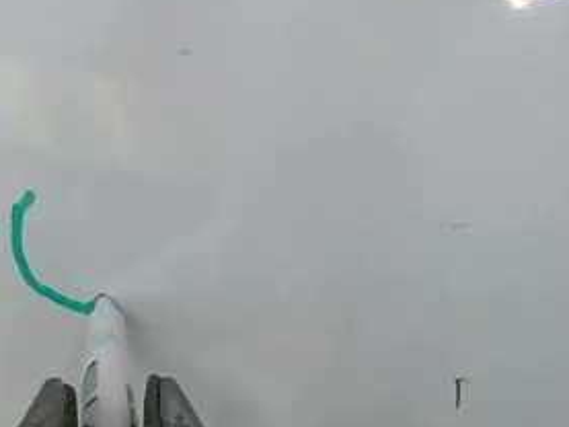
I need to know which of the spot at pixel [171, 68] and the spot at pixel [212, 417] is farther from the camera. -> the spot at pixel [212, 417]
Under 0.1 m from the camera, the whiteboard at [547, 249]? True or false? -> false
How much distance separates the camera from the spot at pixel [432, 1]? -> 0.17 m
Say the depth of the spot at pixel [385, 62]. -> 0.17 m
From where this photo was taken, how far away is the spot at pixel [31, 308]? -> 0.20 m
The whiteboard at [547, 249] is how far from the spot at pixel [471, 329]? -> 0.02 m
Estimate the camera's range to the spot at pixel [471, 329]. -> 0.19 m
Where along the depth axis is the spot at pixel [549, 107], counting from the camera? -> 0.17 m
